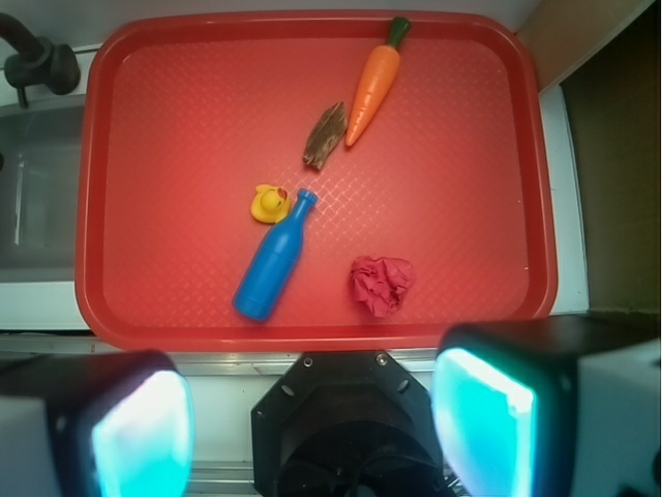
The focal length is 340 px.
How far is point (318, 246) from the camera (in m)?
0.29
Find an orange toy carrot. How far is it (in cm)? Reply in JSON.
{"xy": [372, 81], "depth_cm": 29.3}
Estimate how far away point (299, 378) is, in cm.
27.4
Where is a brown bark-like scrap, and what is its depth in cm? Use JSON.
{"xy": [325, 135], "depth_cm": 28.9}
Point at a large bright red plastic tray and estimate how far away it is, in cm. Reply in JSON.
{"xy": [114, 155], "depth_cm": 29.7}
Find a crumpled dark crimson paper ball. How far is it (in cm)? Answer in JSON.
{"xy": [381, 284], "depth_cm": 25.3}
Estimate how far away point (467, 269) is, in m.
0.30
